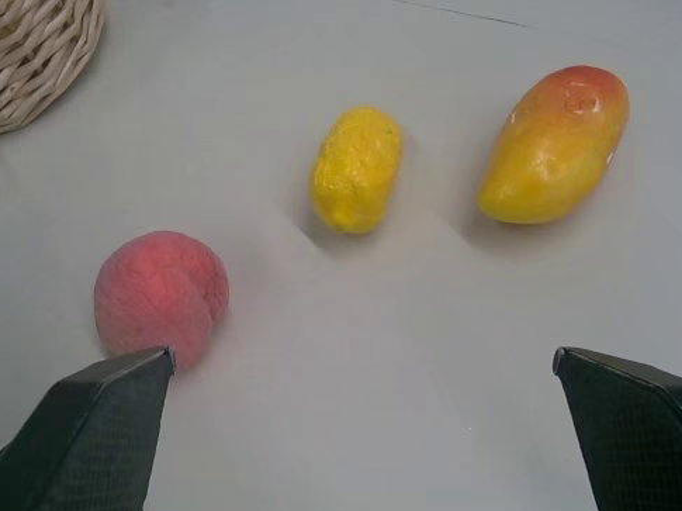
### Width of the mango at [558, 138] please. Give it in millimeters. Leave out the unit.
55

### Looking at this photo, what's the depth of the mango at [558, 138] in millimeters? Leave out the unit.
268

### In the real world, how long is the mango at [558, 138] in millimeters? Leave out the unit.
91

